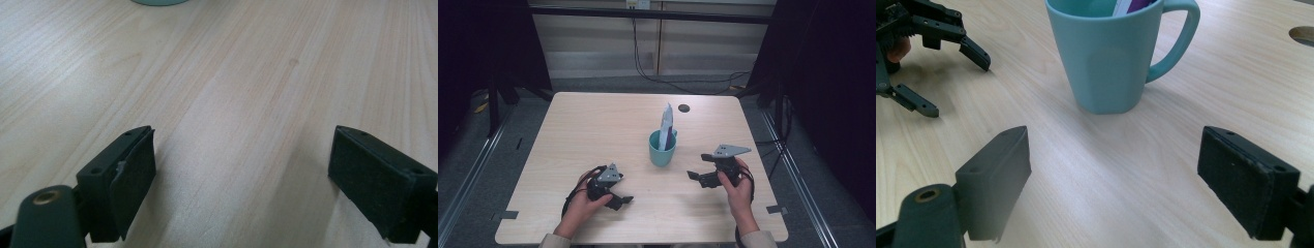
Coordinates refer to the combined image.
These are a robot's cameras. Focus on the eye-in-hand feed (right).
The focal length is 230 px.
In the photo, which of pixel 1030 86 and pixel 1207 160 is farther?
pixel 1030 86

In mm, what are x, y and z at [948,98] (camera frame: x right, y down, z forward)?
(-166, -29, 254)

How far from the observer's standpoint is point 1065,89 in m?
0.246

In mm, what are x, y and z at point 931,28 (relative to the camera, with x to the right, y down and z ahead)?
(-177, -103, 241)

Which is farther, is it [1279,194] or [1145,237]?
[1145,237]

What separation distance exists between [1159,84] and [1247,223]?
0.613 ft

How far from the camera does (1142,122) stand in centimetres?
21.1

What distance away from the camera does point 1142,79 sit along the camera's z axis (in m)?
0.198

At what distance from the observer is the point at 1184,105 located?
22.0 centimetres

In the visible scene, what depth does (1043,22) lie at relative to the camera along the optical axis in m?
0.353

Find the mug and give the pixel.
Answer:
(1119, 56)

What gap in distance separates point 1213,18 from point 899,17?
1.251 feet

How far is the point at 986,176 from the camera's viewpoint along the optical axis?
6.4 centimetres

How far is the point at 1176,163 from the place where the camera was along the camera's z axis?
0.598ft

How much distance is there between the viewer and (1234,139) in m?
0.083

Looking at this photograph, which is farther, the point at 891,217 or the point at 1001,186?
the point at 891,217

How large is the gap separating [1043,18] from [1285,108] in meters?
0.339

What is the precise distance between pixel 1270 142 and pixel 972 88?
1.005 ft
